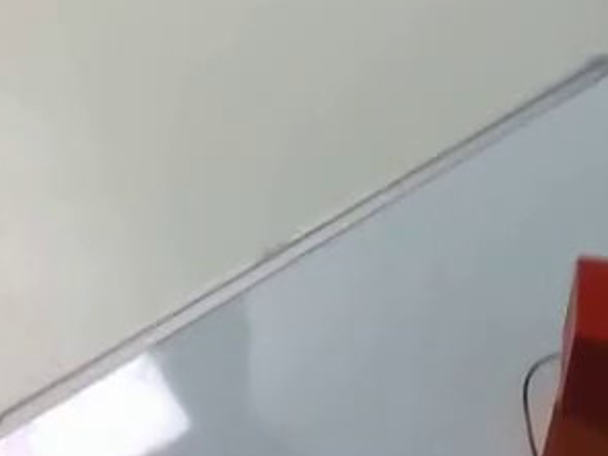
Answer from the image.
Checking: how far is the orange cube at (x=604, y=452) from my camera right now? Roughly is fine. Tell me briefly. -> Roughly 52 centimeters from the viewpoint.
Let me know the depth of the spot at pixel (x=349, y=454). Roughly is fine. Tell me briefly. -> 56 centimeters.
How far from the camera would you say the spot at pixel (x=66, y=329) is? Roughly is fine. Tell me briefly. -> 63 centimeters or so.
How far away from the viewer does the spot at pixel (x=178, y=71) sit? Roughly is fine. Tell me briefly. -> 82 centimeters.
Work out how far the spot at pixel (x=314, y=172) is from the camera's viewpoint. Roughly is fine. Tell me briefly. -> The camera is 73 centimeters from the spot at pixel (x=314, y=172).
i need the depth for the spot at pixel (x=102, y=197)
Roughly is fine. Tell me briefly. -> That's 71 centimeters.
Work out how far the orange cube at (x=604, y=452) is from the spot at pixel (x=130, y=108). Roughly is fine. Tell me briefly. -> 39 centimeters or so.
